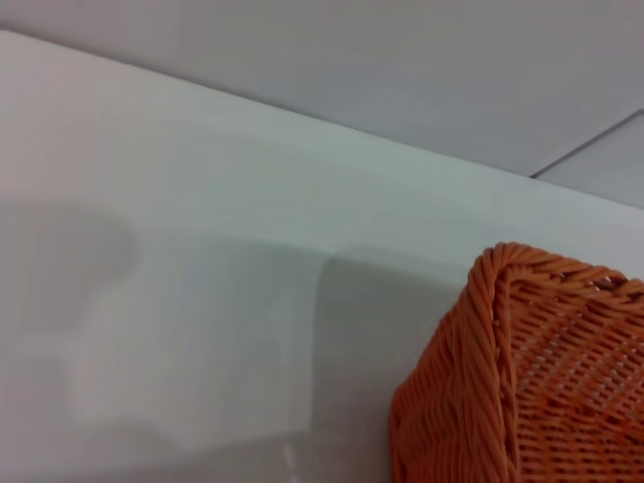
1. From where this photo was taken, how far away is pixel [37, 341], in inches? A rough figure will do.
~11 in
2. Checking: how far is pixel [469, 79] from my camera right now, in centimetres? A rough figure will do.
~36 cm
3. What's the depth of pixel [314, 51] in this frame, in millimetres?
~338 mm
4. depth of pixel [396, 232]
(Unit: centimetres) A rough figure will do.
~40 cm
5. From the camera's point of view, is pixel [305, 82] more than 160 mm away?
Yes
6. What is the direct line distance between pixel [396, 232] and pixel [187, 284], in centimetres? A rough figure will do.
~15 cm
